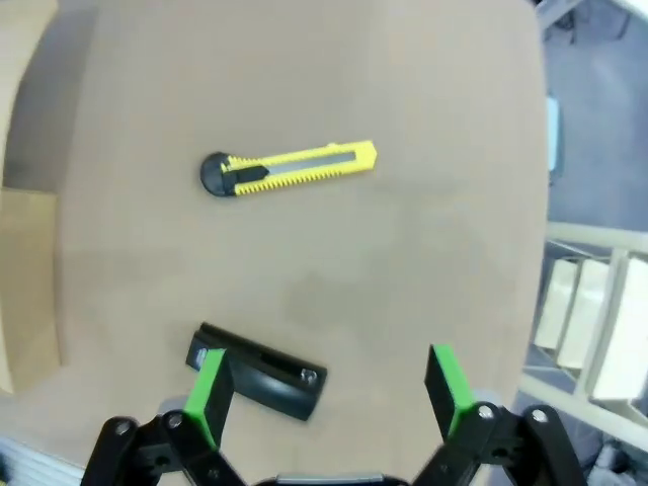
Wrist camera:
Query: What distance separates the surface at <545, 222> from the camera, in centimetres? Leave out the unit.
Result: 32.4
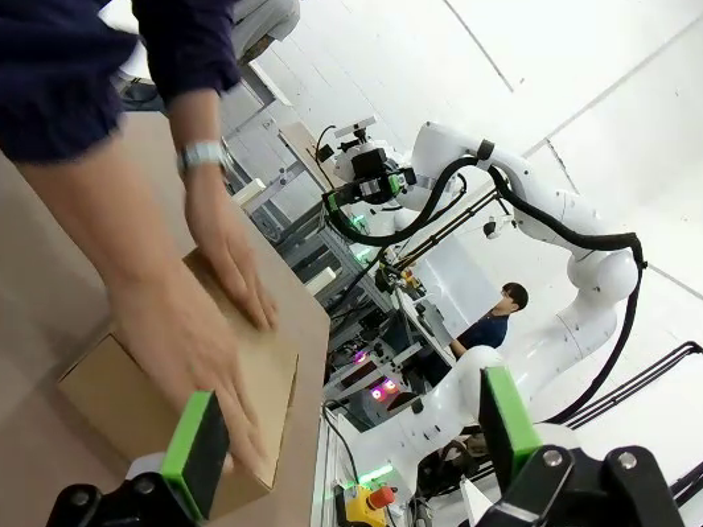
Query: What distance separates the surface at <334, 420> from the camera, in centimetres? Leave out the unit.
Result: 106.6
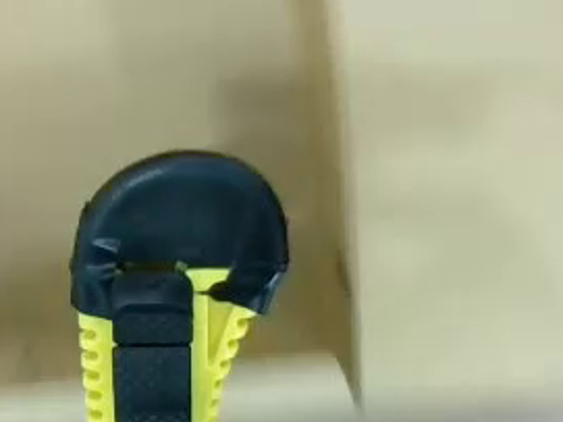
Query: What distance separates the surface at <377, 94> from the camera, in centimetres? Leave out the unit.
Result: 21.9
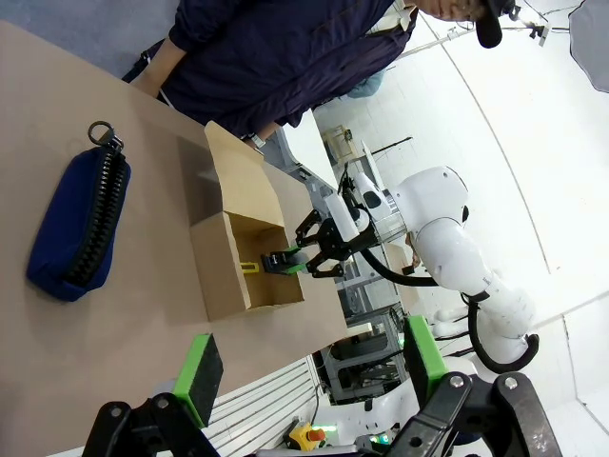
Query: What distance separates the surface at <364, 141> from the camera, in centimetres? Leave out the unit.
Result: 431.8
